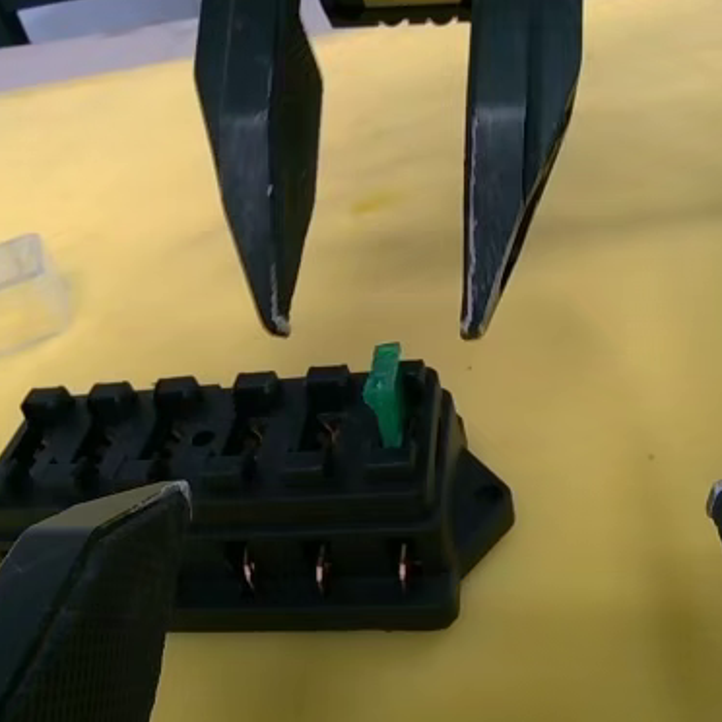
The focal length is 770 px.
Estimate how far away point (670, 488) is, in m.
0.148
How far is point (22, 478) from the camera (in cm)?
15.2
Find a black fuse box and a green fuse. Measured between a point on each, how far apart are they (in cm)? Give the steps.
Black fuse box: pixel (325, 526), depth ≈ 13.3 cm
Green fuse: pixel (381, 394), depth ≈ 12.9 cm
Offset in the image plane ≈ 2.5 cm
Depth offset = 13.3 - 12.9 = 0.4 cm
Total distance = √(offset in the image plane² + depth offset²) = √(2.5² + 0.4²) = 2.5 cm
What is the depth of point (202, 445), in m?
0.146
